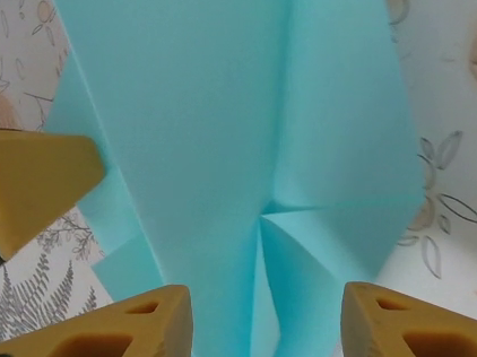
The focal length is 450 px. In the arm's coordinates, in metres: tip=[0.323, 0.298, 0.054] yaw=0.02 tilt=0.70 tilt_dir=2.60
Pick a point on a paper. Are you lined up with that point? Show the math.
Paper: pixel (239, 99)
Going straight down, the gripper lands at: (339, 258)
Gap right in the image: about -0.026 m
Gap up in the image: about 0.043 m
Image right, in the arm's axes = (cos(yaw), sin(yaw)) = (cos(0.02), sin(0.02)) = (1.000, 0.020)
Image up, in the arm's axes = (-sin(yaw), cos(yaw)) = (-0.020, 1.000)
Move = gap right * image right + gap up * image up = -0.026 * (1.000, 0.020) + 0.043 * (-0.020, 1.000) = (-0.027, 0.042) m
Goal = tip + move = (0.323, 0.298) + (-0.027, 0.042) = (0.296, 0.340) m
Length of the move = sqrt((-0.027)^2 + 0.042^2) = 0.050 m
Lined up (within 0.02 m)? 0.050 >= 0.02, so no
